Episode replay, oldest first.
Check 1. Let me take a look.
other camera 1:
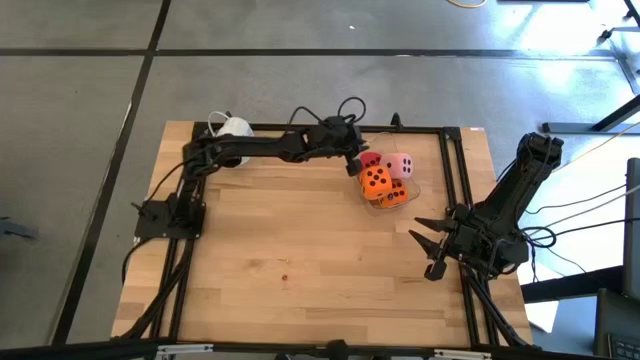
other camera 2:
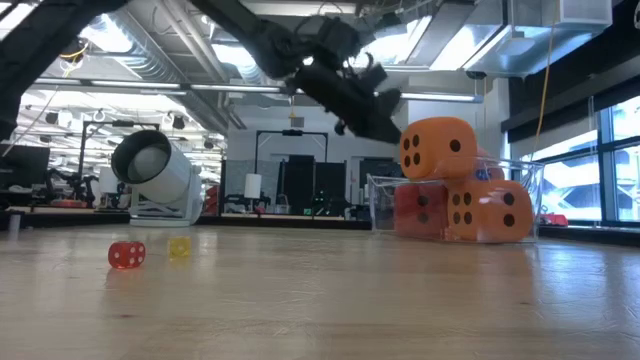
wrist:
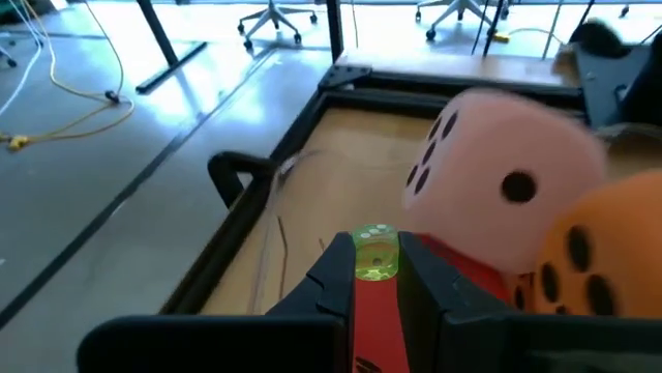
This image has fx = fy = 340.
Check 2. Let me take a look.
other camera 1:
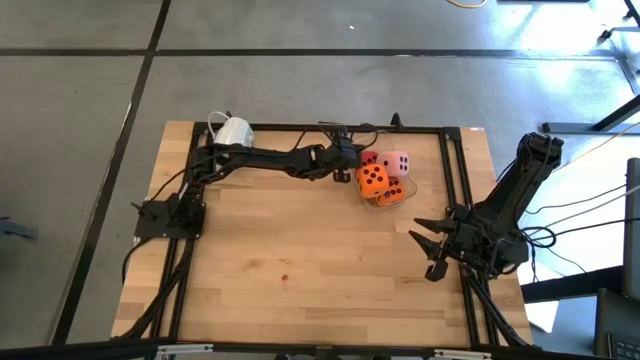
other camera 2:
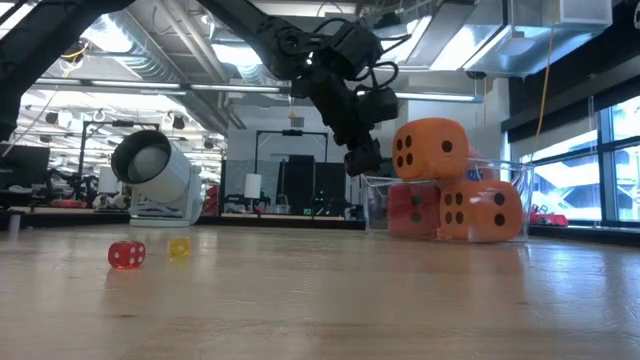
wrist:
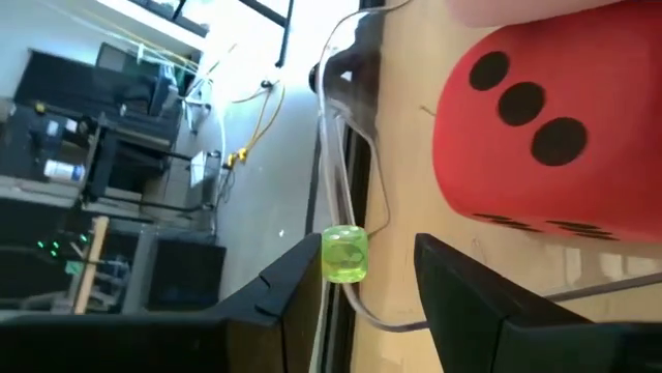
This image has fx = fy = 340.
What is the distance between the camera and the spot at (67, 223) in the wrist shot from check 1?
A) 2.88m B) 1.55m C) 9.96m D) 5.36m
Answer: B) 1.55m
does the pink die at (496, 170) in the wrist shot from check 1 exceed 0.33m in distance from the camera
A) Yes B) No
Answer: B) No
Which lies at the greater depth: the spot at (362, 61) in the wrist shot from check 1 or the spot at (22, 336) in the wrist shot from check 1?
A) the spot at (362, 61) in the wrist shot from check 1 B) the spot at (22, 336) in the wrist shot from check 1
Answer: B) the spot at (22, 336) in the wrist shot from check 1
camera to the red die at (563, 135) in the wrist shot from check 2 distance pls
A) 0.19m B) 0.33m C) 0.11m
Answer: C) 0.11m
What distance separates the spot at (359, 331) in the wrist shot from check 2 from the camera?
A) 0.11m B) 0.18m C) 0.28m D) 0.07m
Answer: C) 0.28m
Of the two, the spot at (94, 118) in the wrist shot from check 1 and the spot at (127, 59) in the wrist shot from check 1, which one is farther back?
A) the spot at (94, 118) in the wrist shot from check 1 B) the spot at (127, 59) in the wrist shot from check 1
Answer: B) the spot at (127, 59) in the wrist shot from check 1
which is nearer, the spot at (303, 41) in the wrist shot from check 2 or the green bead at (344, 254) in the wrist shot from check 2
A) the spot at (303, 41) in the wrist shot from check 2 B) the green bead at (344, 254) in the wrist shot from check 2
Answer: B) the green bead at (344, 254) in the wrist shot from check 2
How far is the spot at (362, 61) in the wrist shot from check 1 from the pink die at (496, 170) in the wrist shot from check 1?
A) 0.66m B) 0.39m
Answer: B) 0.39m
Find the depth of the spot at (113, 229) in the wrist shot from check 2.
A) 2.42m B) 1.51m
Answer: A) 2.42m
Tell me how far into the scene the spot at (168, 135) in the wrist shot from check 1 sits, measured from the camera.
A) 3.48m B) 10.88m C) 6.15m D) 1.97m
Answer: D) 1.97m
